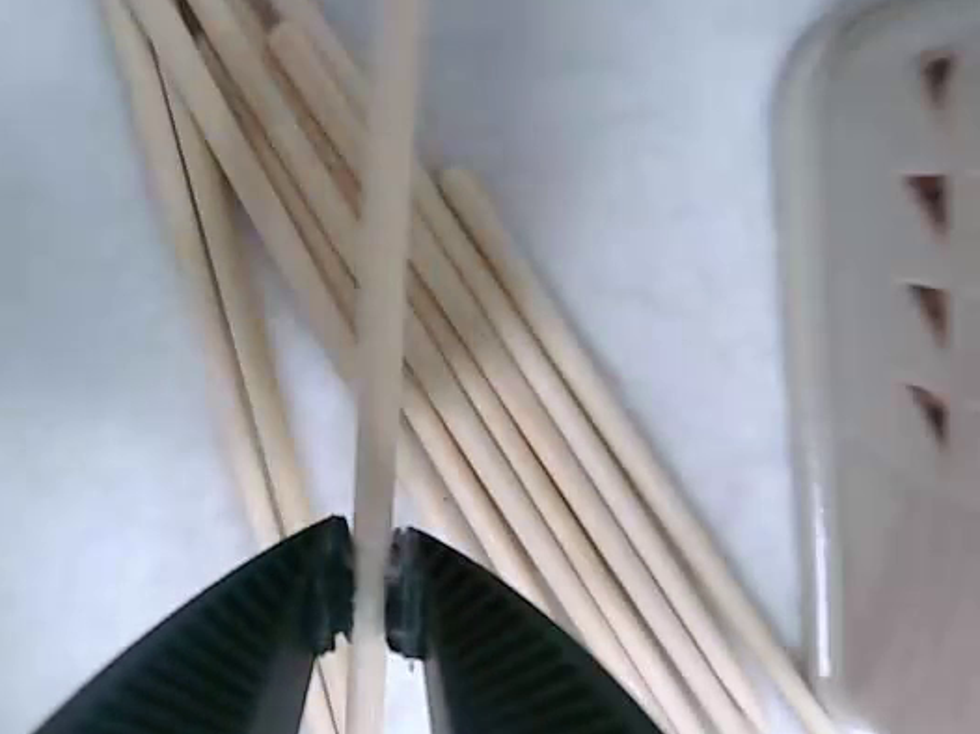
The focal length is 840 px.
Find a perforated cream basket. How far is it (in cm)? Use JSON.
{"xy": [887, 334], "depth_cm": 13.7}
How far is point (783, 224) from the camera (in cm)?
14.9
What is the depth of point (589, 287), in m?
0.150
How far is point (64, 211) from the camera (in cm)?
13.9
